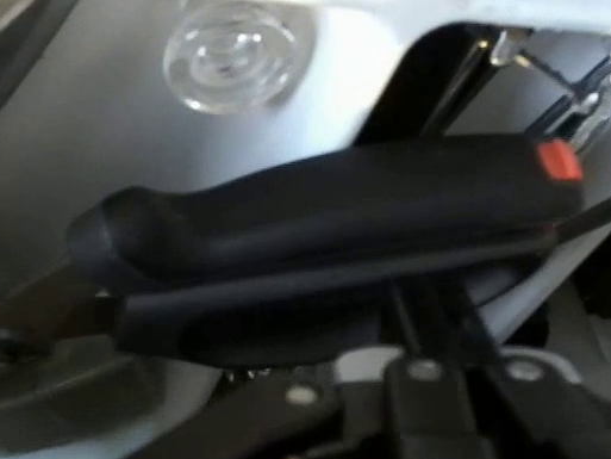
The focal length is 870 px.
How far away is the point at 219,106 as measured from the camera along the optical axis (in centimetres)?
19.6

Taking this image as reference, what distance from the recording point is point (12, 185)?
0.744 feet

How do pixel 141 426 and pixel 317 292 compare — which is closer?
pixel 317 292

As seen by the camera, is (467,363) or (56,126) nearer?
(467,363)

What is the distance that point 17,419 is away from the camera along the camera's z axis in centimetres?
27.4

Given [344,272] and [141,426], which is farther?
[141,426]

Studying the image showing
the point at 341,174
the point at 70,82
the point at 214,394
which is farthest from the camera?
the point at 214,394

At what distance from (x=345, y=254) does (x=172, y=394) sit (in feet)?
0.418

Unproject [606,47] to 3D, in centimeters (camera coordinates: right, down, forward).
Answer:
(7.0, -4.3, 20.9)

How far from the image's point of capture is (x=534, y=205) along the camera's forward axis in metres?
0.191

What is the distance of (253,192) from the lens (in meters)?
0.185

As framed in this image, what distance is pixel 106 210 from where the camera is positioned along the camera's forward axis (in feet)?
0.580

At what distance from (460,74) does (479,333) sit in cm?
9.3

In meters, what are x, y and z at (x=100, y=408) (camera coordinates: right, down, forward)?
(-0.068, 0.059, 0.287)

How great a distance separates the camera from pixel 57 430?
0.288 metres

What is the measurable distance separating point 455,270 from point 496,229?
17 mm

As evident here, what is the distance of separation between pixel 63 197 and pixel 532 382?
0.502 feet

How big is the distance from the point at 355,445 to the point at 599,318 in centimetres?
28.0

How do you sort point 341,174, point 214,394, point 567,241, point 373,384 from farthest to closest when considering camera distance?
point 214,394
point 567,241
point 341,174
point 373,384

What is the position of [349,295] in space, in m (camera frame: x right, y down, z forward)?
(0.010, 0.015, 0.203)

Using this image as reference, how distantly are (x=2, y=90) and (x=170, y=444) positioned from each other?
10.5cm

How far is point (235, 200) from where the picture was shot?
0.604ft

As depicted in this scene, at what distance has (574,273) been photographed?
348 mm
